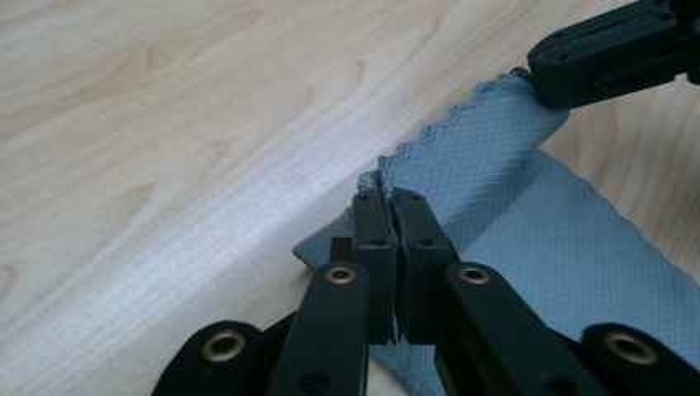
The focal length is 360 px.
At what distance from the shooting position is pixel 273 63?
0.179 m

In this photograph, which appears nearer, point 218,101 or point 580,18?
point 218,101

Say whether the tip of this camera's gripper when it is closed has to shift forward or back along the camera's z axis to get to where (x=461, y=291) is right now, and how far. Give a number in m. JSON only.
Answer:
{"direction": "back", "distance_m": 0.048}

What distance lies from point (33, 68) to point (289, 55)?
0.371 ft

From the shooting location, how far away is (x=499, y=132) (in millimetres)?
125

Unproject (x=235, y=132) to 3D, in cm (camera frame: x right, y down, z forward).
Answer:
(-5.1, -2.9, 15.9)

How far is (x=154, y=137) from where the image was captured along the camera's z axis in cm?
15.2

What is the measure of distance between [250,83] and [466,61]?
118 millimetres

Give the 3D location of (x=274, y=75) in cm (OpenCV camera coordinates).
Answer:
(-3.7, -6.1, 17.6)

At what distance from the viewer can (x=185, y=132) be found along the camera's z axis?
0.510 feet

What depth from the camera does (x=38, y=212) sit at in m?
0.133

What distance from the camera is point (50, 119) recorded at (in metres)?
0.149

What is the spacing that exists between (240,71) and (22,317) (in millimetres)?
128

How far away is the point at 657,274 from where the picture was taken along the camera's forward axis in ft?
0.498

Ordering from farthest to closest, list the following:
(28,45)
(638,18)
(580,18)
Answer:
(580,18) > (28,45) > (638,18)

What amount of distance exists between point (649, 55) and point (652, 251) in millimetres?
97

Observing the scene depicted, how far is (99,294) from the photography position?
0.408ft

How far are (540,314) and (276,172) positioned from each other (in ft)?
0.381

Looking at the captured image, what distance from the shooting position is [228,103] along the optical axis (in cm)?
16.5

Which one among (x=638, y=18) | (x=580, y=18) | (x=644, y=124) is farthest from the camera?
(x=580, y=18)

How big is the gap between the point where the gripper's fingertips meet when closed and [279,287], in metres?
0.049

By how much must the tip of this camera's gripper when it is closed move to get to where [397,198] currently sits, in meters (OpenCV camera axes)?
(0.003, -0.007, -0.016)

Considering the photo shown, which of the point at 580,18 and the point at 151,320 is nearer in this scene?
the point at 151,320

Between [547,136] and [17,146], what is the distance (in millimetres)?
206

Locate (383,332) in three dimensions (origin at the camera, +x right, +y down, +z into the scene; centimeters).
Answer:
(0.7, 2.8, 7.5)

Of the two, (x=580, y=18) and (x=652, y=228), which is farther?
(x=580, y=18)

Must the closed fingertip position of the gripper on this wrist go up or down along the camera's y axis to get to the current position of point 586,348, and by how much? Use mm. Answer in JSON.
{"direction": "down", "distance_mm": 16}
